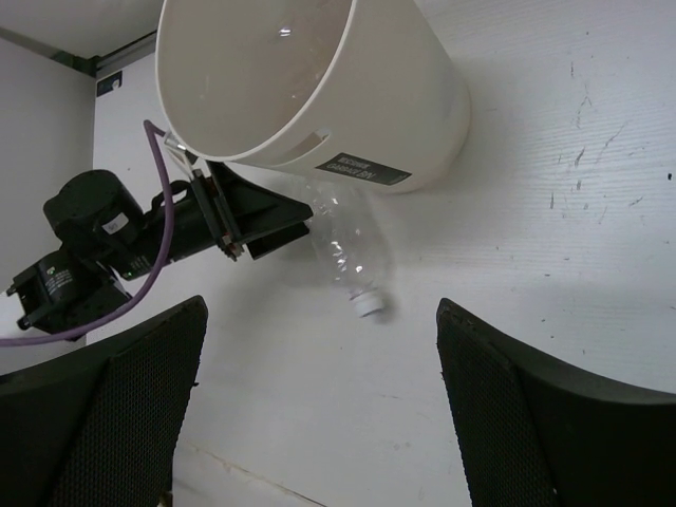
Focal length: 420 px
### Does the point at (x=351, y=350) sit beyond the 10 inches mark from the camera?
yes

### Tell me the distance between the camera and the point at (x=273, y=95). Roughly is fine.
~16 inches

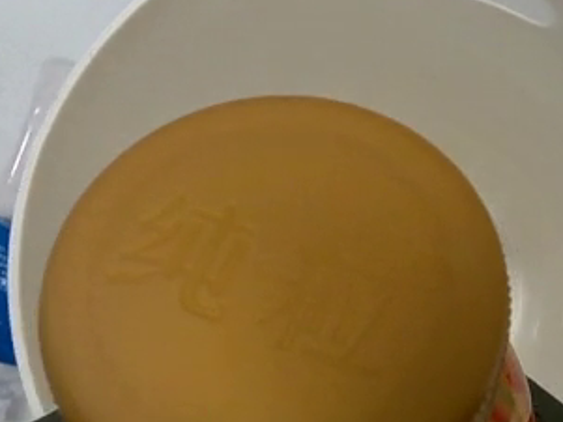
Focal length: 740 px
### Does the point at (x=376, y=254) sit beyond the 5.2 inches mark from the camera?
no

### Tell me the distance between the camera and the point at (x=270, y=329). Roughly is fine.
~3 inches

